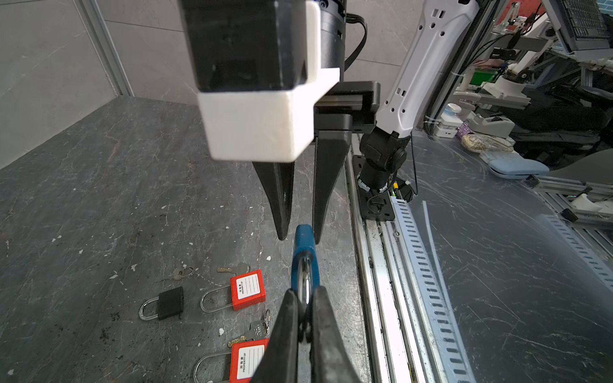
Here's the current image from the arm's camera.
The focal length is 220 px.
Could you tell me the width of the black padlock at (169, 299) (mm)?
31 mm

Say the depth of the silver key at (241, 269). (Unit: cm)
Somewhere near 34.3 cm.

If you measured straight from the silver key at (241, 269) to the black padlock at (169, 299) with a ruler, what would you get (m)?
Close to 0.100 m.

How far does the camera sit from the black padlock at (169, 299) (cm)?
About 29.5 cm.

